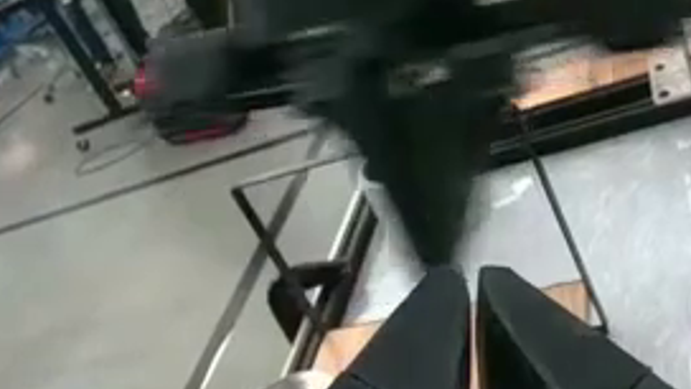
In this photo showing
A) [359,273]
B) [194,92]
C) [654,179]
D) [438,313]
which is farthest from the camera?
[359,273]

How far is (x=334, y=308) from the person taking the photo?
0.694 metres

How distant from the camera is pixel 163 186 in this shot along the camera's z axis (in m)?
3.805

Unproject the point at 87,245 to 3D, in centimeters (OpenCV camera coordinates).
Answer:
(-110.6, 21.5, 363.5)

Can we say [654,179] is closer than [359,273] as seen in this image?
Yes

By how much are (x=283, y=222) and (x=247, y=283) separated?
0.340 meters

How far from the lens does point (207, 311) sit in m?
2.716

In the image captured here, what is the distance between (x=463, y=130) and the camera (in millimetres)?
263

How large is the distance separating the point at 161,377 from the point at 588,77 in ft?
6.494

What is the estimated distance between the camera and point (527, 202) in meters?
0.710

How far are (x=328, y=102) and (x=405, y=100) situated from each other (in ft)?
0.090

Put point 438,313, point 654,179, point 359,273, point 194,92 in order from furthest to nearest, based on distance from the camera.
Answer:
point 359,273
point 654,179
point 194,92
point 438,313

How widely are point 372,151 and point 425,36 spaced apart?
1.71 inches

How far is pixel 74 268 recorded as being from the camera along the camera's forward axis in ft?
11.423

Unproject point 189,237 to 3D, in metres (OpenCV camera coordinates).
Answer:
(-0.599, 0.164, 3.243)

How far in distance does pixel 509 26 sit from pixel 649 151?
48.4 centimetres

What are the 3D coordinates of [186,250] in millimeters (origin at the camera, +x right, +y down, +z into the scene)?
(-591, 207, 3147)

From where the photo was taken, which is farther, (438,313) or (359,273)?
(359,273)

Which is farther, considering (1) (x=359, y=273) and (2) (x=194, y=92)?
(1) (x=359, y=273)

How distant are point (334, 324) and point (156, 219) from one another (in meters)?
2.965

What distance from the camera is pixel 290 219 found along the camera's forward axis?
2.994 m

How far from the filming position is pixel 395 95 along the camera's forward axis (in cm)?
26.0

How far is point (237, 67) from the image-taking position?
284 mm
